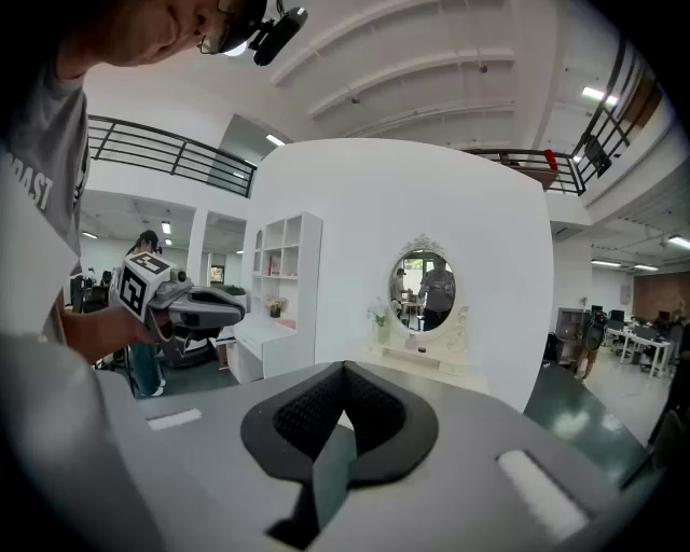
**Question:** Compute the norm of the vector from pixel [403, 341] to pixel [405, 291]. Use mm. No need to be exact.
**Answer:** approx. 369 mm

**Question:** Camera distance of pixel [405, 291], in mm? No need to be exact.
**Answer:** approx. 1173 mm

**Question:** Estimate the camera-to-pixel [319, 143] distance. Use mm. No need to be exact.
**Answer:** approx. 1884 mm

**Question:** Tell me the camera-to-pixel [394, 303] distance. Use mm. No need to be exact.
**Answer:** approx. 1216 mm

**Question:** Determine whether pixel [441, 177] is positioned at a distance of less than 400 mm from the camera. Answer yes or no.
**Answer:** no

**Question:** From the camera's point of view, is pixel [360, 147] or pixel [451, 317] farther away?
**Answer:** pixel [360, 147]

